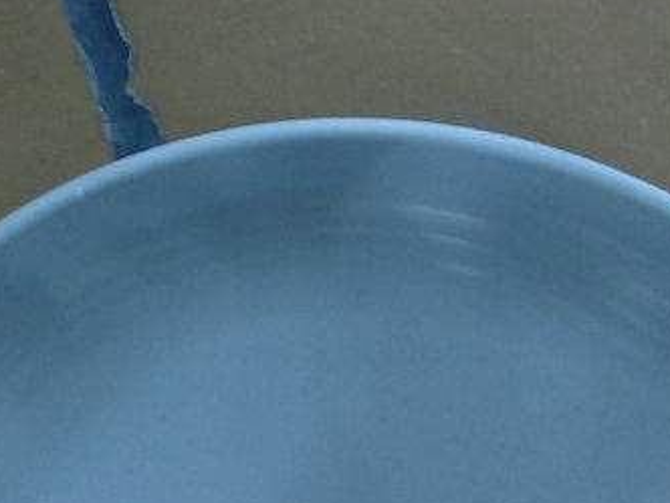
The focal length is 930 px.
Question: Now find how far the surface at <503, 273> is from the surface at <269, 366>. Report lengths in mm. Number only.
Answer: 42

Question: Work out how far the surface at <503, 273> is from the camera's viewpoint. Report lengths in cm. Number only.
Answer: 15.6

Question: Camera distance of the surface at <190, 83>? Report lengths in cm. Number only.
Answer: 16.7

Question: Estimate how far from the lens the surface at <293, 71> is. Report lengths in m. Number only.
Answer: 0.166

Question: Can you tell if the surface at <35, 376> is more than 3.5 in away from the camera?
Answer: yes

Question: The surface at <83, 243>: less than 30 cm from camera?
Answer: yes

